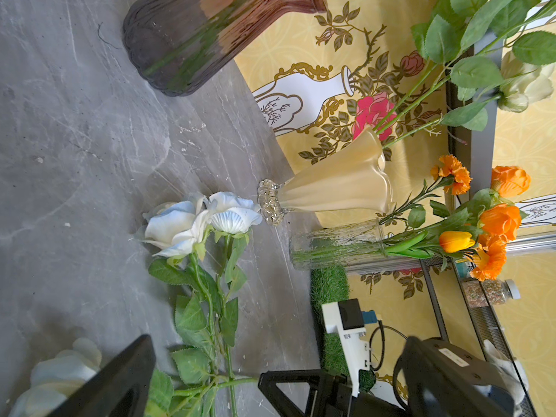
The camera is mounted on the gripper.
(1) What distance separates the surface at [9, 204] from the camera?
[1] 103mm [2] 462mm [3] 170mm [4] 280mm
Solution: [3]
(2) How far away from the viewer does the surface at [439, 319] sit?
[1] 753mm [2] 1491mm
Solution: [1]
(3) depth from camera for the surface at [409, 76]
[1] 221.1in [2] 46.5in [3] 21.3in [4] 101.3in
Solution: [3]
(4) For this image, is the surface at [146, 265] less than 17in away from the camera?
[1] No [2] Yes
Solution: [2]
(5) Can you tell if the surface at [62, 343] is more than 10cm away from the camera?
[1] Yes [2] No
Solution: [1]
